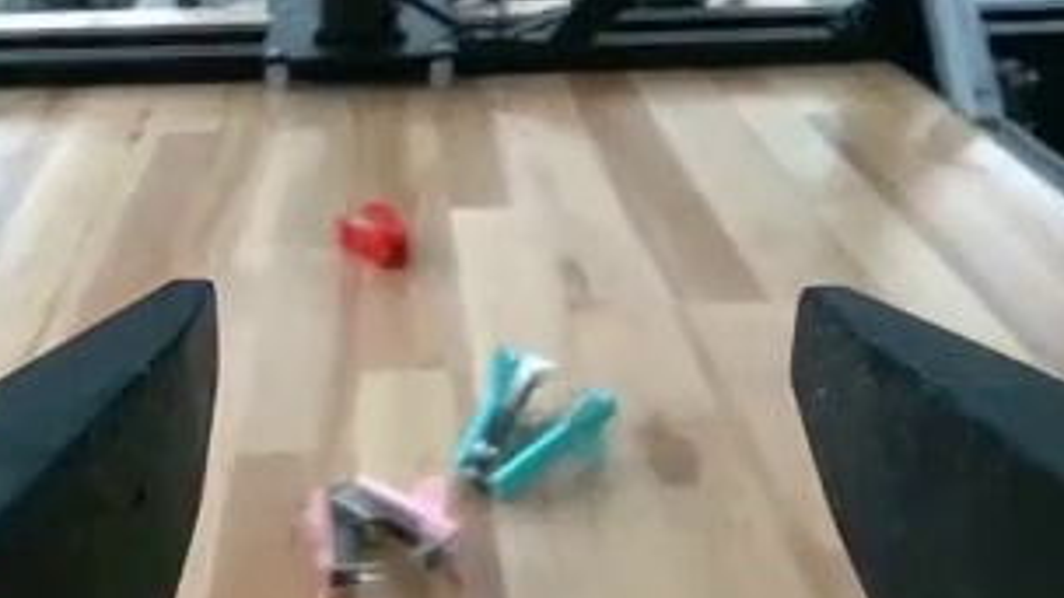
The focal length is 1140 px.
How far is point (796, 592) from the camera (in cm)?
33.4
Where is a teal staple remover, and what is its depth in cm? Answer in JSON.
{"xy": [516, 445], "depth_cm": 39.3}
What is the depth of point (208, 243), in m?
0.55
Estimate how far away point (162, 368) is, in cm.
8.8
